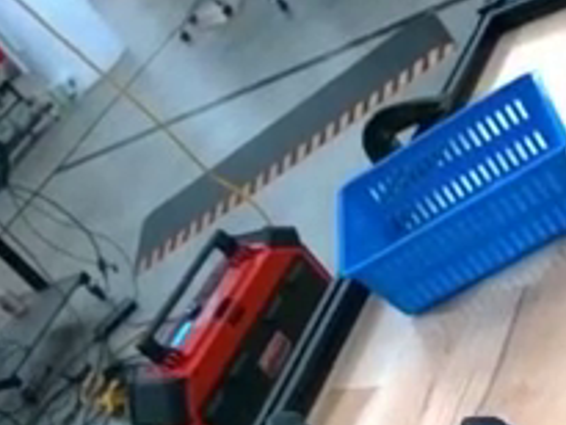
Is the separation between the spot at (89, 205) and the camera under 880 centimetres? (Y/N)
Y

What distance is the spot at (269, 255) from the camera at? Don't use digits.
one hundred ninety centimetres

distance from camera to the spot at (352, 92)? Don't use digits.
three hundred forty centimetres

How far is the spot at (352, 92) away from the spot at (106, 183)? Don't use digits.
one hundred seventy-three centimetres

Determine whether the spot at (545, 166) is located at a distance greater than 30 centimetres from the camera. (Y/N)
Y

